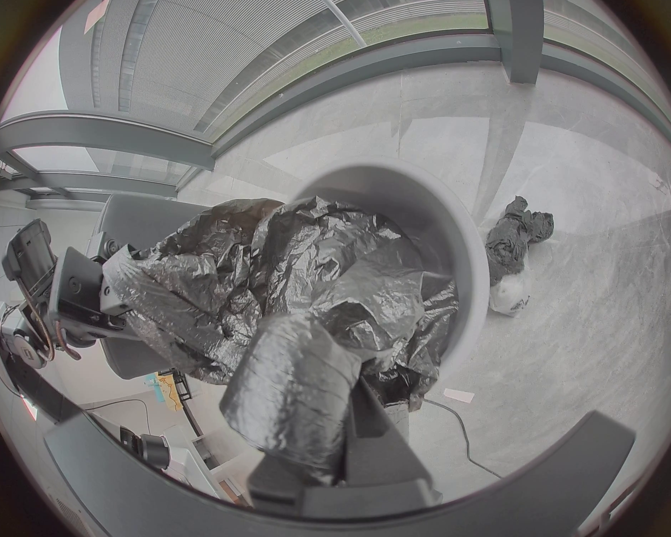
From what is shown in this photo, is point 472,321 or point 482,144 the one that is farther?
point 482,144

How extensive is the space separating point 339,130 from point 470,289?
53.0 centimetres

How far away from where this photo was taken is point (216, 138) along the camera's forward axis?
83.3 centimetres

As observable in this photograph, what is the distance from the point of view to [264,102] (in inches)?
22.80

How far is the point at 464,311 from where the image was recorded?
0.11m

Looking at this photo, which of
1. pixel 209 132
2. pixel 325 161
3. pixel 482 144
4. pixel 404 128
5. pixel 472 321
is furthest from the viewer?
pixel 209 132

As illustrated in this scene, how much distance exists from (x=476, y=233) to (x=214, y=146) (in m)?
1.39

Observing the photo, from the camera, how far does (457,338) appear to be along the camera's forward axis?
11.2 cm

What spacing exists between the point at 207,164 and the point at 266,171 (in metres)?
0.72

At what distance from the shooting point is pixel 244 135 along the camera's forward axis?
72.7 cm

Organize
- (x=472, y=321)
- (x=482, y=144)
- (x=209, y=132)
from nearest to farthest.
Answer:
1. (x=472, y=321)
2. (x=482, y=144)
3. (x=209, y=132)

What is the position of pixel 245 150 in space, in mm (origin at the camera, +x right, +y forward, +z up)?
(-435, 734, 566)

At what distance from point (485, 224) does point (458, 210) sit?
0.25 m

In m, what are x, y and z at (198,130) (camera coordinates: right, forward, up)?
(-0.758, 0.712, 0.757)

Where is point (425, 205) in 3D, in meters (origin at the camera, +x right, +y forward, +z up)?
(0.076, 0.142, 0.054)

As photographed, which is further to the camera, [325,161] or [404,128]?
[325,161]

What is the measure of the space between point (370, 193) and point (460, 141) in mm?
310

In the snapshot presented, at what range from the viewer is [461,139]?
0.920 feet

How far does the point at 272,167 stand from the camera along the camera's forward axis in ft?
1.98

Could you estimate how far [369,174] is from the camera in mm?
150

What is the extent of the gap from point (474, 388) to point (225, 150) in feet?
4.74

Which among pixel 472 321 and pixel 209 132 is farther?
pixel 209 132

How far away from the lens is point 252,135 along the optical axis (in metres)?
0.70
